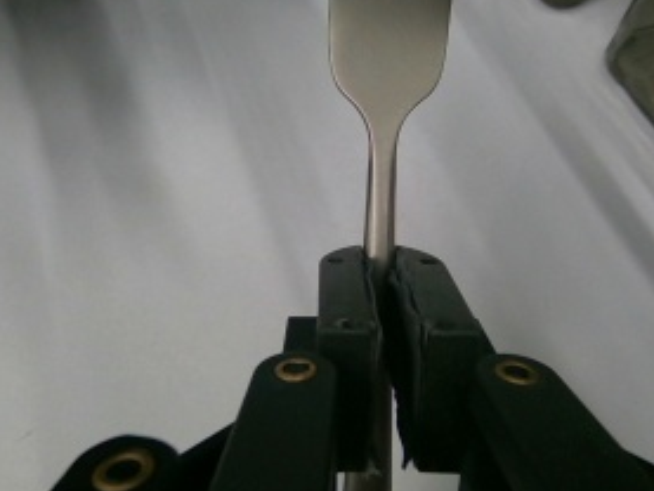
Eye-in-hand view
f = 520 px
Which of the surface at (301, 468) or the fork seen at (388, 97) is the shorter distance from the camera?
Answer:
The surface at (301, 468)
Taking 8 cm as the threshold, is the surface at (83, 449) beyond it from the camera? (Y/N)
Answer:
Y
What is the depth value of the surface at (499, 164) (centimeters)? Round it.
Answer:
About 17 cm
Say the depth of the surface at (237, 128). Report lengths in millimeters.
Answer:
About 195 mm
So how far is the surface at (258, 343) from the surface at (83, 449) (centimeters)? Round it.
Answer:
About 7 cm
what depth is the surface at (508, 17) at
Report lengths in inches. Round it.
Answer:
About 8 in
